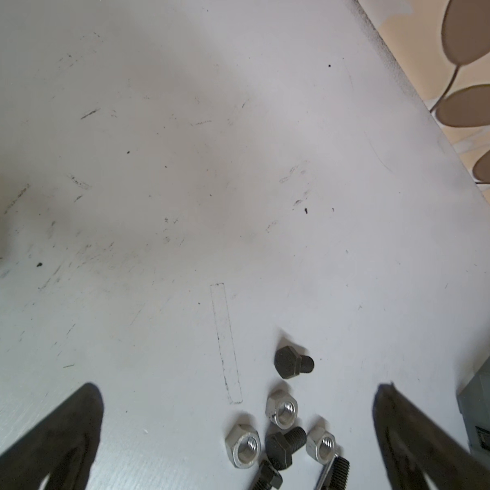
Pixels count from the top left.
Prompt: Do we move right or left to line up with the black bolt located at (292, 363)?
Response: right

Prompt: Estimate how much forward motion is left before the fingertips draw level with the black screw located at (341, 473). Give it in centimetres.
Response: 7 centimetres

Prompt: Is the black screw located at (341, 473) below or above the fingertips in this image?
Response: below

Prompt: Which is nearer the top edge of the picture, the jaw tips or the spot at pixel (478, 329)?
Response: the spot at pixel (478, 329)

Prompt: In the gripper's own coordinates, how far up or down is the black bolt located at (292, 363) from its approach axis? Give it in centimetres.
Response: 9 centimetres down

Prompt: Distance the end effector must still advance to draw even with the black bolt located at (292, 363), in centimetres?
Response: 10 centimetres

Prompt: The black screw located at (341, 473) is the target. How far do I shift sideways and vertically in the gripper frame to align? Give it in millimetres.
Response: 93 millimetres to the right, then 192 millimetres down

